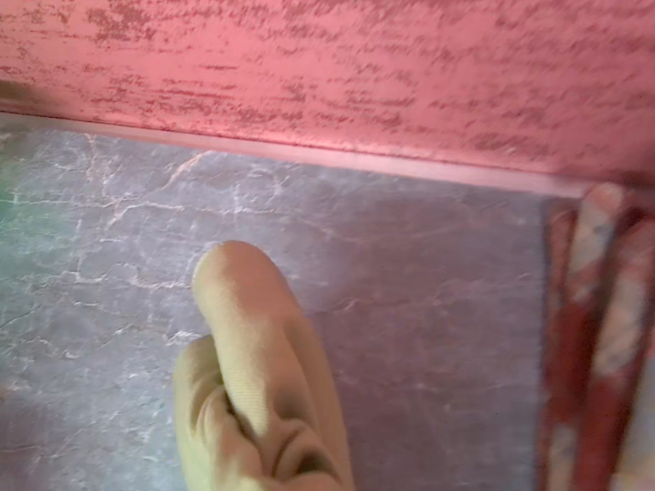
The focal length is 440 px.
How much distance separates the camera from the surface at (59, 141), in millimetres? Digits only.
449
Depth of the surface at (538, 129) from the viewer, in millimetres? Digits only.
327
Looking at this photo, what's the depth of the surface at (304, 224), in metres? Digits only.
0.349
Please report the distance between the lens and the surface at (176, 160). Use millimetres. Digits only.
406
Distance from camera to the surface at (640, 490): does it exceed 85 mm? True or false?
true
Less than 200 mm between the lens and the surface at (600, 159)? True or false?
false
